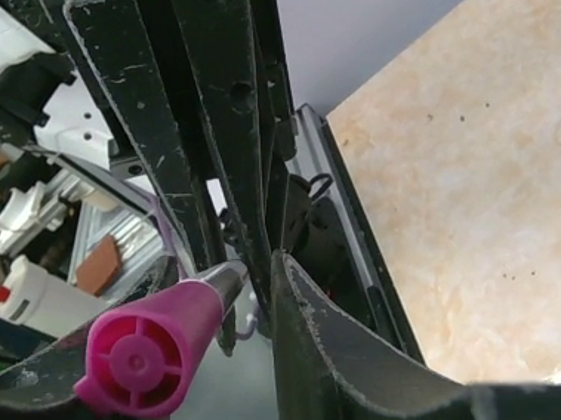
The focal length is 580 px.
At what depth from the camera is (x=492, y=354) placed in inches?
18.21

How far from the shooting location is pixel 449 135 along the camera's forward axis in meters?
0.621

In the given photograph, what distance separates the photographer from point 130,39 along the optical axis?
168mm

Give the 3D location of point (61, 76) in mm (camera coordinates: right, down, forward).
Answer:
(-190, -116, 487)

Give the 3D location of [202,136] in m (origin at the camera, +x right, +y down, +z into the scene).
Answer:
(-0.026, -0.024, 0.189)

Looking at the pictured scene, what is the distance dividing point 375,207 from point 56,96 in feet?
1.133

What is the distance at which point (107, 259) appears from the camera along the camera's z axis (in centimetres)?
99.6

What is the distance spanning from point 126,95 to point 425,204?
459 millimetres

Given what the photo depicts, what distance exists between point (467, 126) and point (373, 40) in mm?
247

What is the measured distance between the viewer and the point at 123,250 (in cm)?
99.9

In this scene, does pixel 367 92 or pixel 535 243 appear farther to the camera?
pixel 367 92

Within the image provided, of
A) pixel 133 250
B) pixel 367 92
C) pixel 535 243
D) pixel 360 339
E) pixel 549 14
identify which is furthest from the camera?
pixel 133 250

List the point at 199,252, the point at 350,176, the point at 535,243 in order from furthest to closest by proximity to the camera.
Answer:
the point at 350,176
the point at 535,243
the point at 199,252

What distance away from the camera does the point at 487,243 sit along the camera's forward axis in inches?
20.39

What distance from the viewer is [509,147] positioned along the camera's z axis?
1.828ft

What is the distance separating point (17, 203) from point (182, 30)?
139.6cm

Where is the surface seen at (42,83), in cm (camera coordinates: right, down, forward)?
(-20.6, -11.0, 48.5)

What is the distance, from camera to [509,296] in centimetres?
47.7

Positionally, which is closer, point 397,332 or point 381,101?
point 397,332

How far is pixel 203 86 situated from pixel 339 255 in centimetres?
44.9

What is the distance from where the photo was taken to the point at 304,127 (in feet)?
2.693

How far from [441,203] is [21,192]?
1.175m
